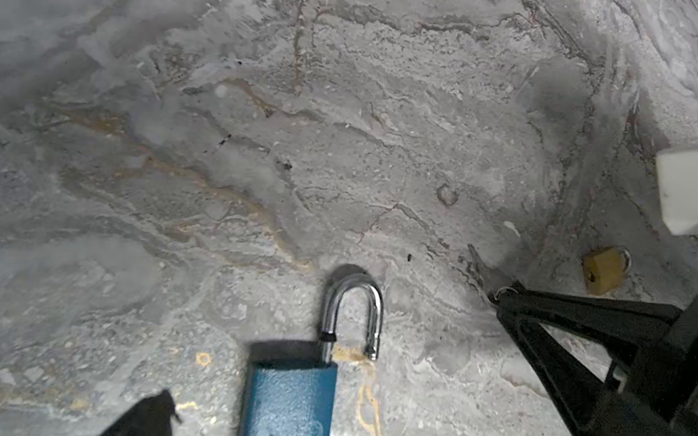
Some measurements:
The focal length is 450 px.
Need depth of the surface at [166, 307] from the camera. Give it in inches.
7.3 in
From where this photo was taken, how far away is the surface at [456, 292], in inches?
9.5 in
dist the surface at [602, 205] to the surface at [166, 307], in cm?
27.1 cm
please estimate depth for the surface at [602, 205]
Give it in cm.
29.4 cm
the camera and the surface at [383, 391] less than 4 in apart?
No
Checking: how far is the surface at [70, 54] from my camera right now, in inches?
6.6 in
